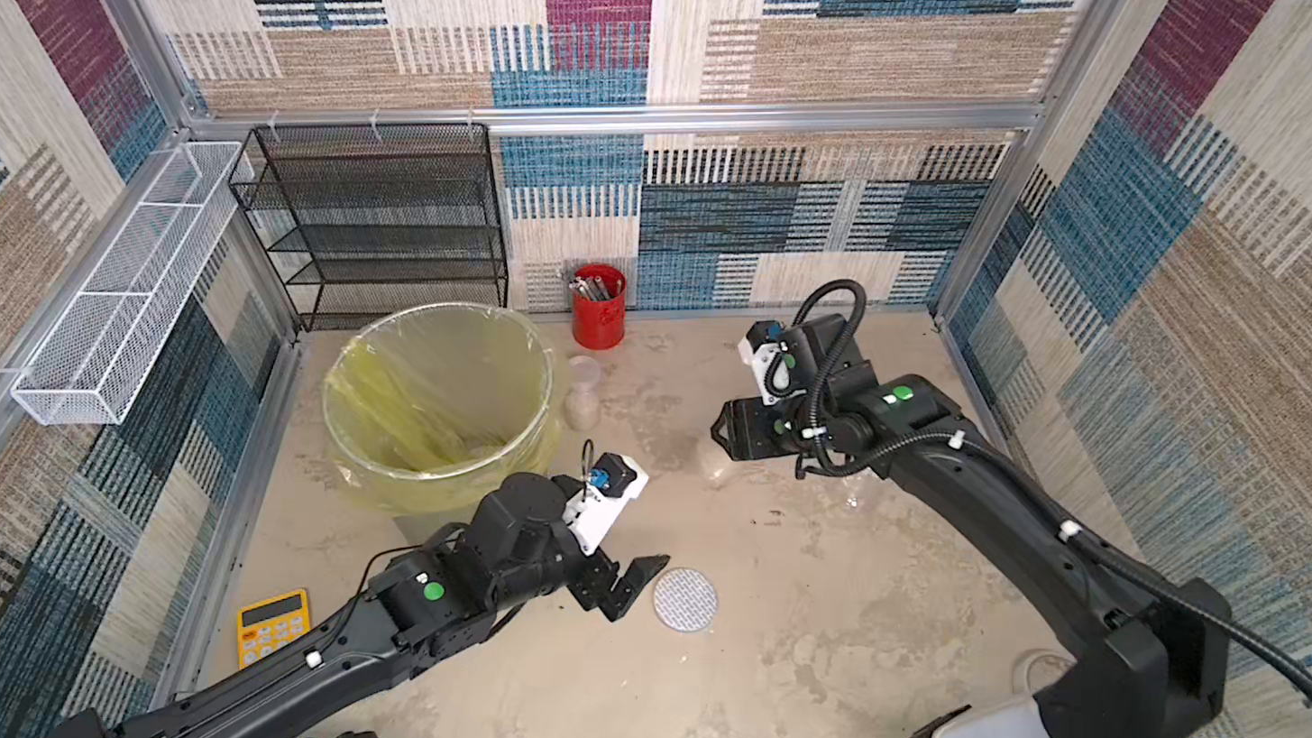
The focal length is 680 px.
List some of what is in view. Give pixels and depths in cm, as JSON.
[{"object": "patterned white jar lid", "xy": [684, 599], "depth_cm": 89.3}, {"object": "red cup with utensils", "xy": [598, 290], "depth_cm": 105.8}, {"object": "small plastic jar with rice", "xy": [582, 403], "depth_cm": 104.1}]
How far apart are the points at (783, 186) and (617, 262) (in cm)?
29.7
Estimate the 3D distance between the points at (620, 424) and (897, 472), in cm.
56.8
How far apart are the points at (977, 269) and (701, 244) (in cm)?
47.4
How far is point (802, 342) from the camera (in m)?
0.636
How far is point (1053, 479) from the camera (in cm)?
99.7
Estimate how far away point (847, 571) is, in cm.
93.0
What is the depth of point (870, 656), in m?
0.860
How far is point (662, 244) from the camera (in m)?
1.164
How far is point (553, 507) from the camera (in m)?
0.557
